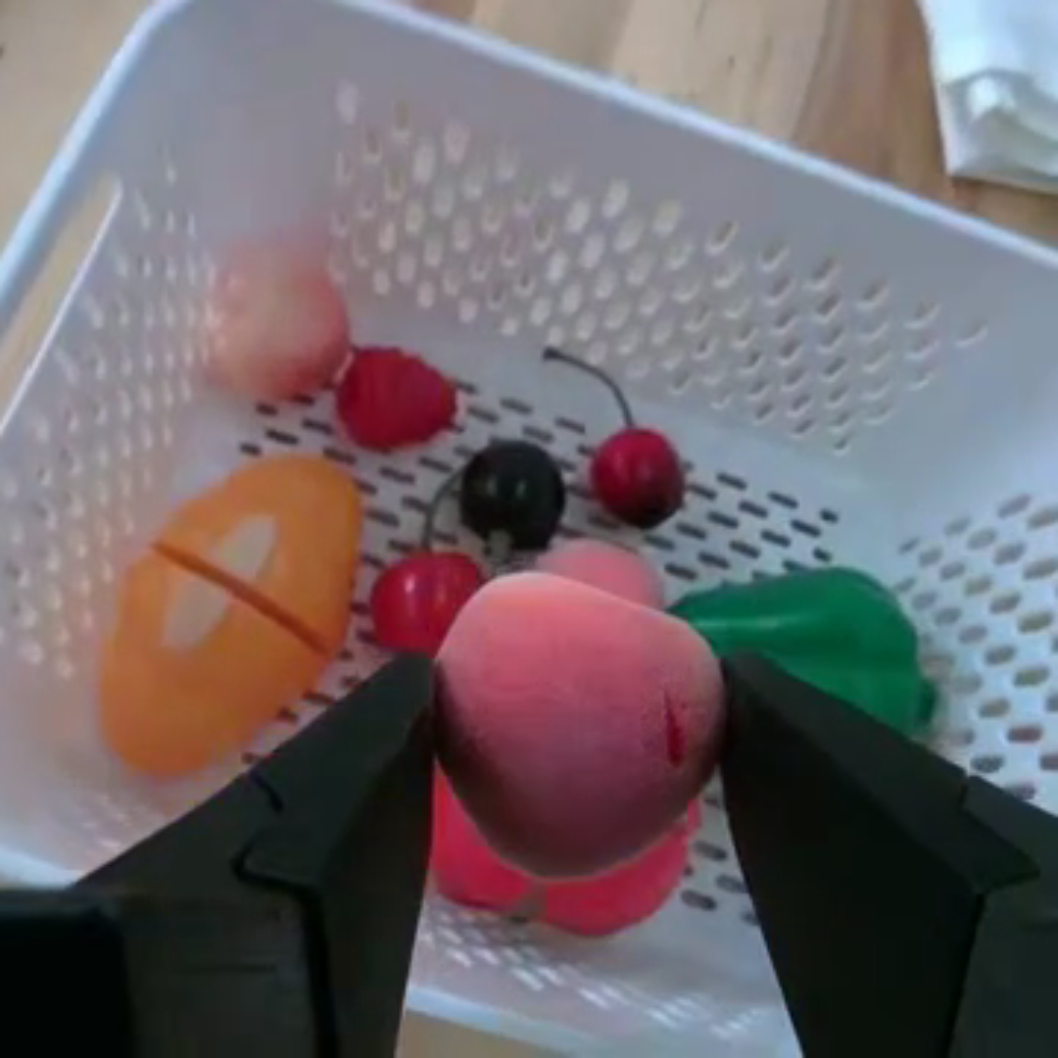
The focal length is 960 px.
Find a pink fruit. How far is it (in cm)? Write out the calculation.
Pixel: (577, 721)
Endpoints: (518, 866), (617, 595)
Span in pixels = sqrt((617 - 518)**2 + (866 - 595)**2) = 289 px
Physical span ~ 3.1 cm
Distance from the camera = focal length * physical span / span in pixels = 960 * 3.1 / 289 = 10.3 cm
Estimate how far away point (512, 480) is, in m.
0.209
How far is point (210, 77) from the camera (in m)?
0.168
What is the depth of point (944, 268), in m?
0.178
